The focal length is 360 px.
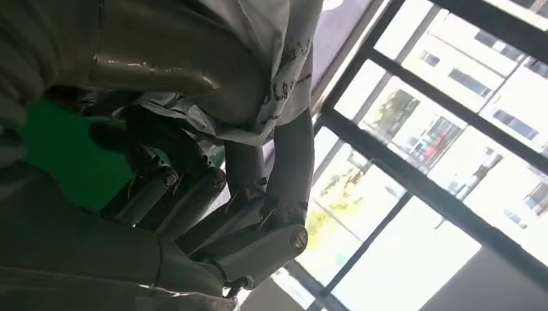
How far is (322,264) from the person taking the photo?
2.092 m

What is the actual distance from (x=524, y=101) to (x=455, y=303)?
1.031m

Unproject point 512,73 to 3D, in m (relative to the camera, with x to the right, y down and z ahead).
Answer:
(1.149, -0.395, 1.702)

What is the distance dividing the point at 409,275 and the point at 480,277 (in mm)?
336

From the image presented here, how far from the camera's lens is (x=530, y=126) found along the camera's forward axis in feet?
5.441

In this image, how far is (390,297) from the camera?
190.3 cm

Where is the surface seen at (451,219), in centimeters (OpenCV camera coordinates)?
(89.6, 32.6, 177.6)

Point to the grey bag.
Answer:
(255,38)

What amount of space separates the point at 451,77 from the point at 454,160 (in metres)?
0.421

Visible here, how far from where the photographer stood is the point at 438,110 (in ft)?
6.003

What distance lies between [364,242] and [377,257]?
10.5 centimetres

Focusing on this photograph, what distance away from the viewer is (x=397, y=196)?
1900 mm

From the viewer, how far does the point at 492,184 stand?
5.628 feet

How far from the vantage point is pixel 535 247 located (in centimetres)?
162.8

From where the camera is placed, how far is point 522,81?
167.9cm
